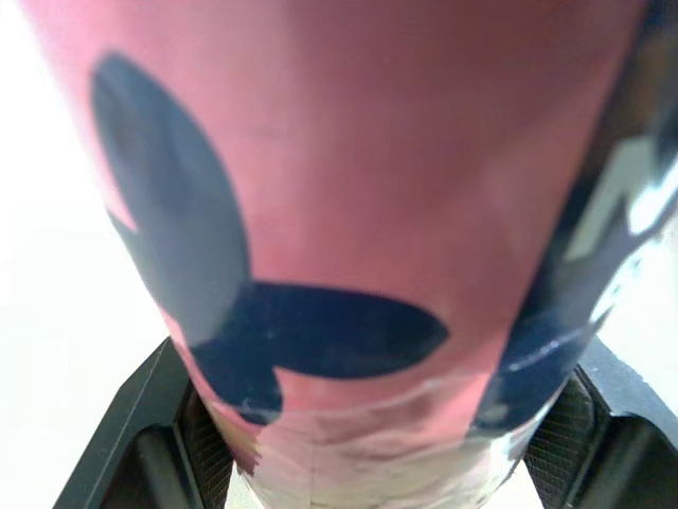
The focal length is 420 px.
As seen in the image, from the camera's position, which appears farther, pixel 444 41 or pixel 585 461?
pixel 585 461

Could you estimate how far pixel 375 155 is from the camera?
0.121ft

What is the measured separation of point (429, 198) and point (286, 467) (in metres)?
0.04

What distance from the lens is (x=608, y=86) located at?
0.118 feet

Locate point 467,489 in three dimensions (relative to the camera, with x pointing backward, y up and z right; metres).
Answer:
(-0.067, -0.038, 0.021)

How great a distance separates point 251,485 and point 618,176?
0.07 m

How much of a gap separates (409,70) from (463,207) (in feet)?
0.04

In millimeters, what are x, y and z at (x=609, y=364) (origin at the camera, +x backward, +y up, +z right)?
(-65, -17, 42)

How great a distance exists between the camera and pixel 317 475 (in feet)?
0.20

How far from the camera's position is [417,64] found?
0.110ft

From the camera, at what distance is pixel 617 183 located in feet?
0.14

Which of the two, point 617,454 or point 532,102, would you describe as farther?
point 617,454

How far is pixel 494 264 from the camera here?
4.4 cm

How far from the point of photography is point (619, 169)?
0.04 m

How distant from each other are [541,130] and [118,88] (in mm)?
39

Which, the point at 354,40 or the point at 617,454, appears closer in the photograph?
the point at 354,40

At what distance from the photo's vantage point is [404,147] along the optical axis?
3.7 cm

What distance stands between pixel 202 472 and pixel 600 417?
0.06 meters

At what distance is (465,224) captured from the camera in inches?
1.60

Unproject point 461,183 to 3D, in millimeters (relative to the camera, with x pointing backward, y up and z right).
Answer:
(-38, 7, 11)
